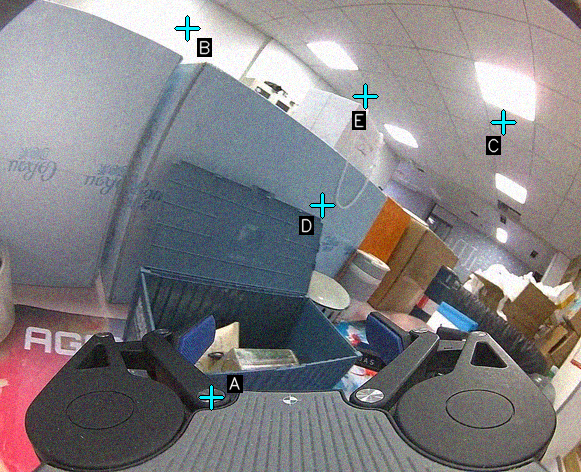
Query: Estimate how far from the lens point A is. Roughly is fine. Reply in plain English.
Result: Its depth is about 6cm.
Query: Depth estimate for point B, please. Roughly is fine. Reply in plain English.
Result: 239cm.
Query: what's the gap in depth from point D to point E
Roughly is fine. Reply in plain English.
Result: It's 330cm farther away.
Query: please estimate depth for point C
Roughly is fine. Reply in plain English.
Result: I'd say 191cm.
